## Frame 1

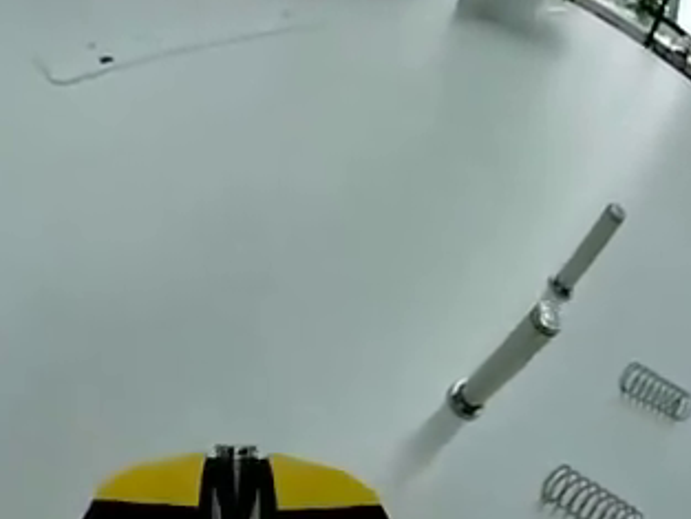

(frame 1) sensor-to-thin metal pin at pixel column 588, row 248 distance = 22.1 centimetres
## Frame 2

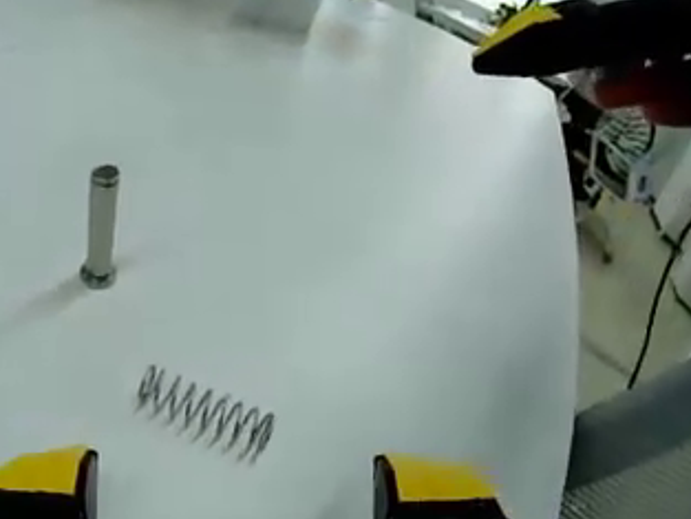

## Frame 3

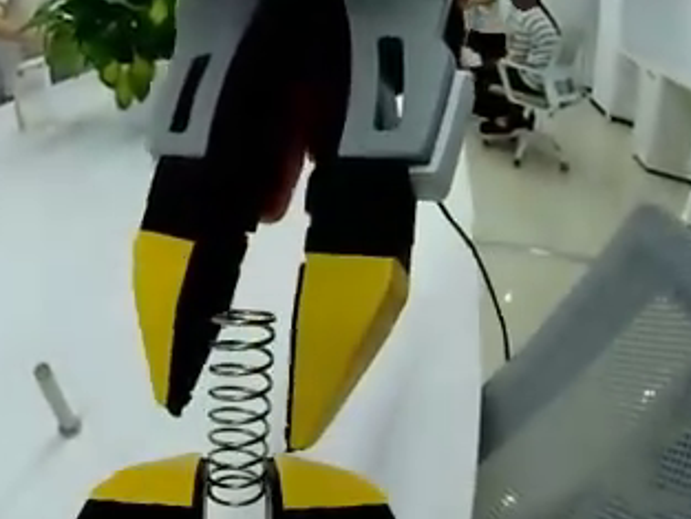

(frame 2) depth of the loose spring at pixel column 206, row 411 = 16.6 centimetres
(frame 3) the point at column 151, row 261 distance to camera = 11.5 centimetres
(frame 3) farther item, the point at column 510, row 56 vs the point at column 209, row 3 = the point at column 510, row 56
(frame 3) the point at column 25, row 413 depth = 24.9 centimetres
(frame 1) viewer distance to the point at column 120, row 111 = 25.7 centimetres
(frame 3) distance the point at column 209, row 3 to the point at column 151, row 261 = 8.2 centimetres
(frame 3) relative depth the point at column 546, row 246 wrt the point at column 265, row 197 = 200.1 centimetres
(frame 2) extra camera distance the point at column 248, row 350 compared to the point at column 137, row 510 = 7.1 centimetres
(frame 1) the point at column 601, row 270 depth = 27.1 centimetres
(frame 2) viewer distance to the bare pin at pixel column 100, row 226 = 17.0 centimetres
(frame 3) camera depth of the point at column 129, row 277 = 40.0 centimetres
